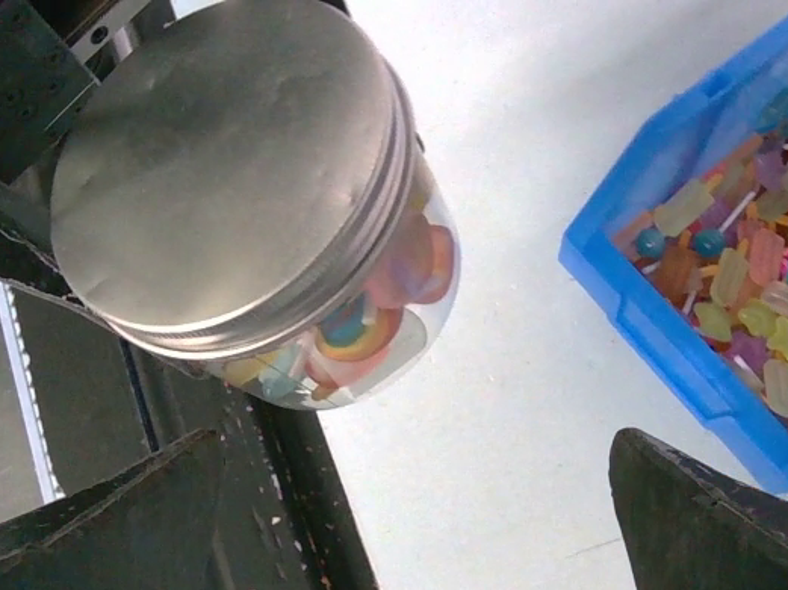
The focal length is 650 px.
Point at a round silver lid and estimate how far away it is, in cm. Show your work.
Pixel: (221, 167)
Edge pixels: (95, 311), (367, 39)
Span in the image = √((367 − 95)² + (311 − 39)²) = 385 px
Physical span ≈ 7.8 cm
Depth = focal length × physical span / span in the image = 650 × 7.8 / 385 = 13.2 cm
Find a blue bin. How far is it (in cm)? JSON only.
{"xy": [685, 139], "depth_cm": 27.1}
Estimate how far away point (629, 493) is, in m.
0.134
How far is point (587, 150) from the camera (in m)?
0.377
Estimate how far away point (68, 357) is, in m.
0.378
